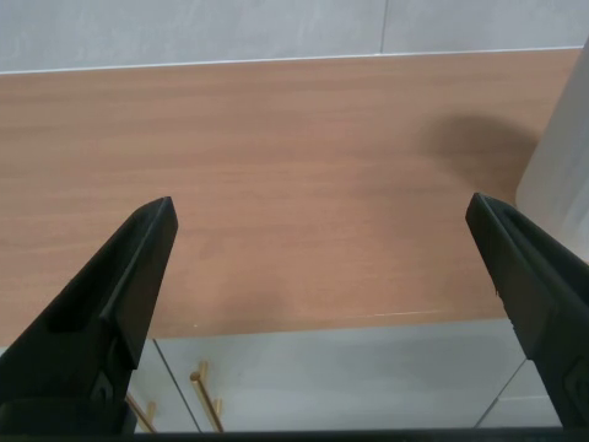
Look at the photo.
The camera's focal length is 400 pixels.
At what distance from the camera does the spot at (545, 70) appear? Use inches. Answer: 29.0 in
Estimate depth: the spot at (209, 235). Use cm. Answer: 42.5 cm
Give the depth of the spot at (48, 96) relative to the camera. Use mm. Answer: 674 mm
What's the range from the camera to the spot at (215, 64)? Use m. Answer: 0.763 m
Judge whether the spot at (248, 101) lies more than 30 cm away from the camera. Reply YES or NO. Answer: YES
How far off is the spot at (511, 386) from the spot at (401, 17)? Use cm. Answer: 63.9 cm
